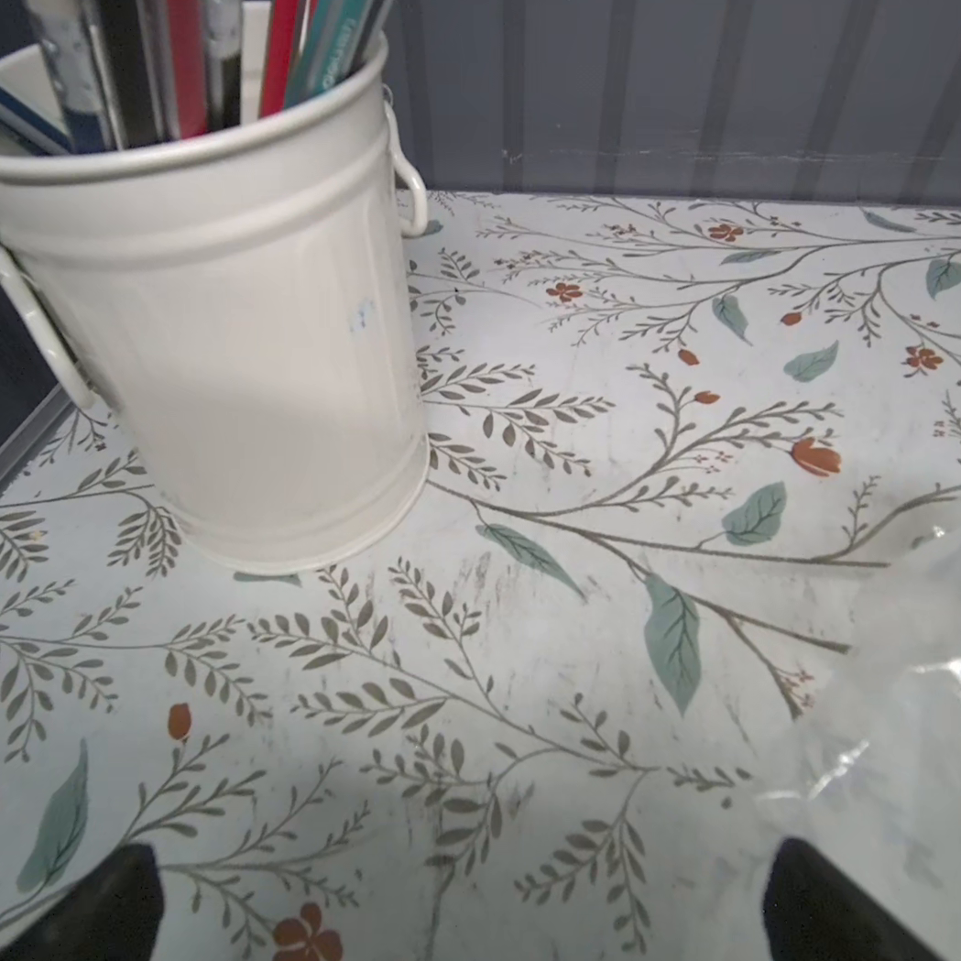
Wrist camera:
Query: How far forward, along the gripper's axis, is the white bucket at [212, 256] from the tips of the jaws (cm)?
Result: Roughly 7 cm.
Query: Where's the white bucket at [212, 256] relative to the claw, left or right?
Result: Left.
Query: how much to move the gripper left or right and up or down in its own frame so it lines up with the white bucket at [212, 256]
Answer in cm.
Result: Left: 5 cm / up: 8 cm.
